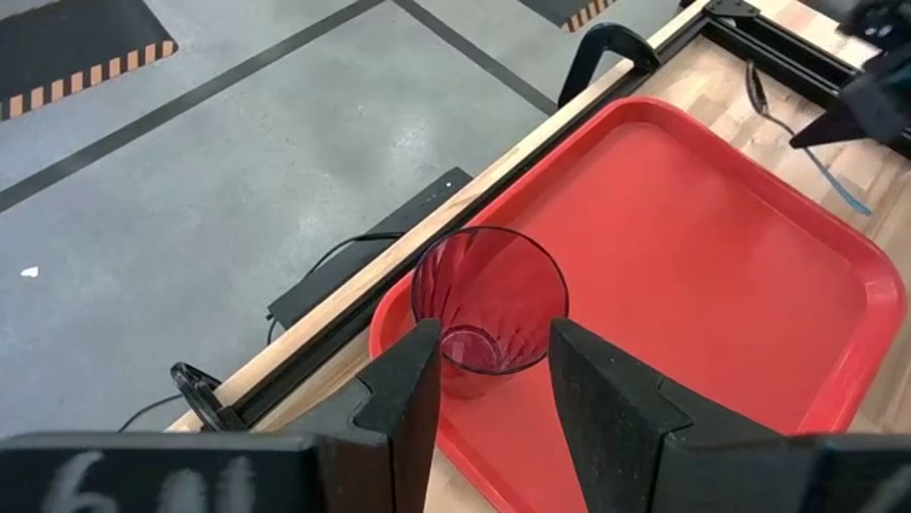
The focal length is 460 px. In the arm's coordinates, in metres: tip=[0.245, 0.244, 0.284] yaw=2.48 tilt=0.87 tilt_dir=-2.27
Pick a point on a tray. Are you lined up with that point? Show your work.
Tray: at (726, 280)
Spot straight below the gripper: (455, 465)
Offset right in the picture: about 0.277 m
Offset up in the picture: about 0.176 m
Picture right, in the arm's axes = (cos(yaw), sin(yaw)) = (cos(2.48), sin(2.48)) = (-0.789, 0.614)
Picture up, in the arm's axes = (-sin(yaw), cos(yaw)) = (-0.614, -0.789)
Move = offset right * picture right + offset up * picture up = 0.277 * (-0.789, 0.614) + 0.176 * (-0.614, -0.789) = (-0.327, 0.031) m
Target = tip + move = (0.245, 0.244) + (-0.327, 0.031) = (-0.082, 0.275) m
Distance to move = sqrt((-0.327)^2 + 0.031^2) = 0.328 m
Lined up (within 0.02 m)? 0.328 >= 0.02, so no
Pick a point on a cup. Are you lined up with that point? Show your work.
Cup: at (488, 284)
Spot straight below the gripper: (455, 465)
Offset right in the picture: about 0.021 m
Offset up in the picture: about 0.114 m
Picture right, in the arm's axes = (cos(yaw), sin(yaw)) = (cos(2.48), sin(2.48)) = (-0.789, 0.614)
Picture up, in the arm's axes = (-sin(yaw), cos(yaw)) = (-0.614, -0.789)
Move = offset right * picture right + offset up * picture up = 0.021 * (-0.789, 0.614) + 0.114 * (-0.614, -0.789) = (-0.087, -0.077) m
Target = tip + move = (0.245, 0.244) + (-0.087, -0.077) = (0.158, 0.167) m
Distance to move = sqrt((-0.087)^2 + (-0.077)^2) = 0.116 m
Lined up (within 0.02 m)? 0.116 >= 0.02, so no
